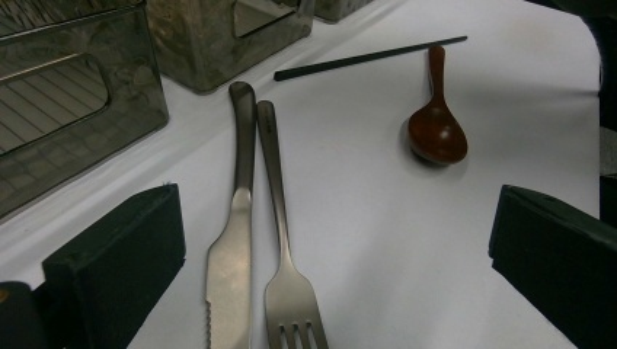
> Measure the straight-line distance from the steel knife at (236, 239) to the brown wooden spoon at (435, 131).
146 mm
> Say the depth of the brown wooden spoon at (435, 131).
211 mm
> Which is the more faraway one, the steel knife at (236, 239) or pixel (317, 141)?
Pixel (317, 141)
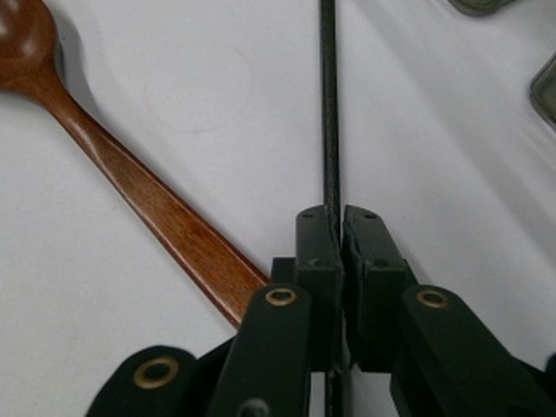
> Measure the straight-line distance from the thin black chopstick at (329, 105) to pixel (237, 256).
59 mm
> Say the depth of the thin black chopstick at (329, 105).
126 mm
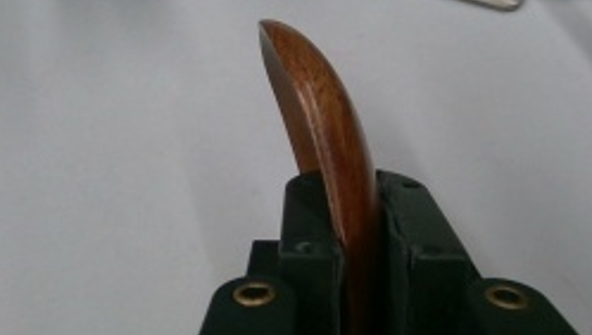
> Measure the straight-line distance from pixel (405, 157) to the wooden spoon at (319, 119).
84 mm
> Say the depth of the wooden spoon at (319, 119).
82 mm
